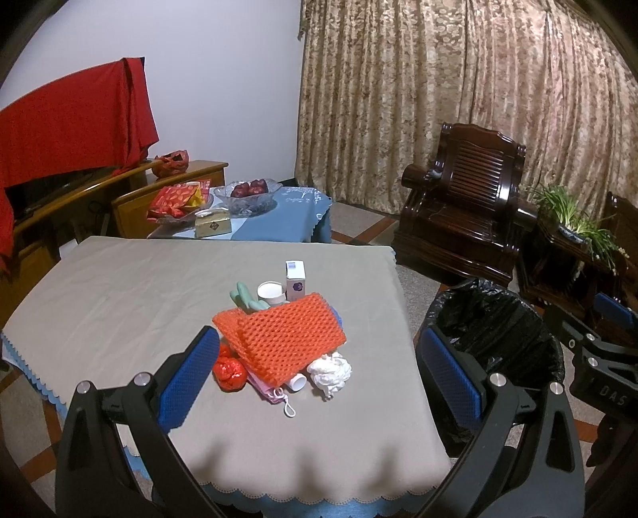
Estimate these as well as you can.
When the crumpled white tissue at (330, 371) and the bin at (495, 331) are compared by camera distance, the farther is the bin.
Of the red wrapper at (229, 371) and the grey-clothed table at (120, 303), the lower depth value goes to the red wrapper.
The range from the camera to the low blue-clothed table at (279, 215) is 87.6 centimetres.
Between the white cup at (270, 292) and the pink mask at (267, 389), the one closer to the camera is the pink mask.
Between the point at (464, 408) and the dark wooden armchair at (463, 207), the one closer to the camera is the point at (464, 408).
From where the picture was taken, the fruit bowl at (245, 191) is about 86.4 centimetres away.
The small white box at (296, 279) has a depth from the camera of 39.2 centimetres.
Of the point at (375, 63) and the point at (297, 360), the one with the larger depth is the point at (375, 63).
